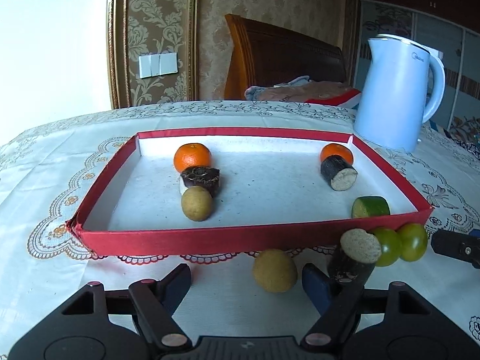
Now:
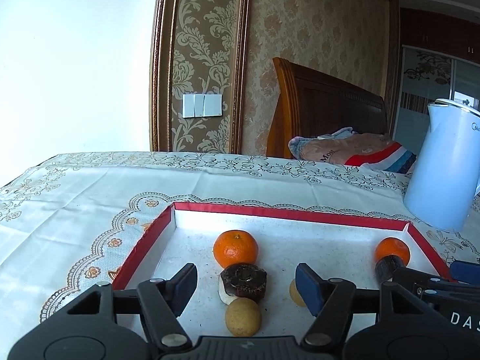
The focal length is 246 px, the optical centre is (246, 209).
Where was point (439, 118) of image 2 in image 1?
[380, 50]
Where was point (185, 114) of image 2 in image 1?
[142, 75]
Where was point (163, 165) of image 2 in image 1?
[126, 117]
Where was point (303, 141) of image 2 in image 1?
[259, 90]
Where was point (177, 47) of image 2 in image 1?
[131, 13]
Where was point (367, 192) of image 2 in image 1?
[317, 120]
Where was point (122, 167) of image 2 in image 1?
[88, 125]
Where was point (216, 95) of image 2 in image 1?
[170, 53]
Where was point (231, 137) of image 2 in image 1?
[188, 92]
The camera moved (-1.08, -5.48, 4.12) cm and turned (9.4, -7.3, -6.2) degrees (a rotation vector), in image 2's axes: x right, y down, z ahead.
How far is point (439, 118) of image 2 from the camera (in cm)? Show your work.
Same point in image 1: (380, 50)
Lens distortion: too large to triangulate
Depth by eye ≈ 30.9 cm
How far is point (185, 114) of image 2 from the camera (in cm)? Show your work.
Same point in image 1: (142, 75)
Lens distortion: too large to triangulate
Depth by eye ≈ 83.4 cm
